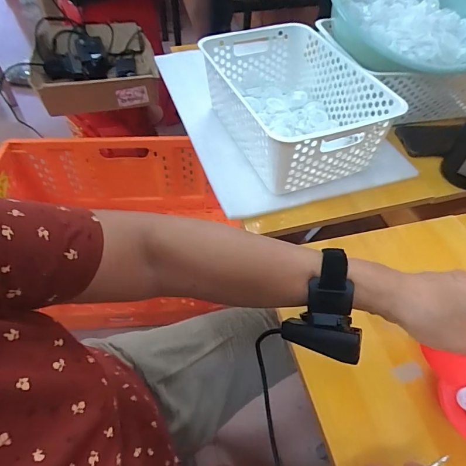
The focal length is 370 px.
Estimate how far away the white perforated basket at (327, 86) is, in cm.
60.6
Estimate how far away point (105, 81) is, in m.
0.93
